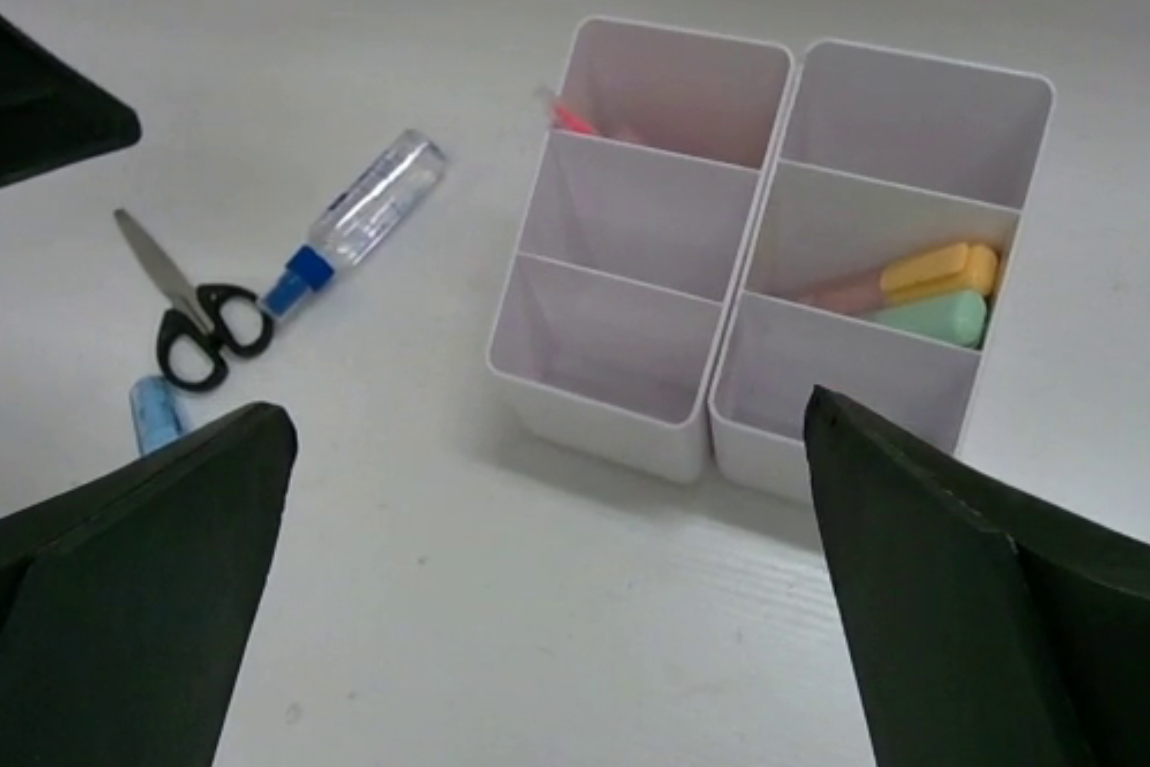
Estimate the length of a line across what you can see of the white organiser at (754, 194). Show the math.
Physical size ≈ 18.9 cm
Opposite edges: (702, 471), (821, 45)
Size in the image = √((821 − 702)² + (471 − 45)²) = 442 px
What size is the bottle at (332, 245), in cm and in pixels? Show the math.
Physical size ≈ 13.1 cm
Opposite edges: (266, 312), (434, 144)
Size in the image = √((434 − 266)² + (312 − 144)²) = 238 px
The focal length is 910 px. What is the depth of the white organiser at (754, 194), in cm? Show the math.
Depth = focal length × physical size / size in the image = 910 × 18.9 / 442 = 38.9 cm
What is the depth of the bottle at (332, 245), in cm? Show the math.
Depth = focal length × physical size / size in the image = 910 × 13.1 / 238 = 50.1 cm
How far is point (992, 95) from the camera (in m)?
0.350
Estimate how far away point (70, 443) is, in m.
0.479
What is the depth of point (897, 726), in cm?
10.7
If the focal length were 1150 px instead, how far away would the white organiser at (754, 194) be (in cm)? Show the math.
Depth = focal length × physical size / size in the image = 1150 × 18.9 / 442 = 49.2 cm
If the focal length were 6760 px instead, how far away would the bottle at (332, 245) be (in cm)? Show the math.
Depth = focal length × physical size / size in the image = 6760 × 13.1 / 238 = 372.1 cm
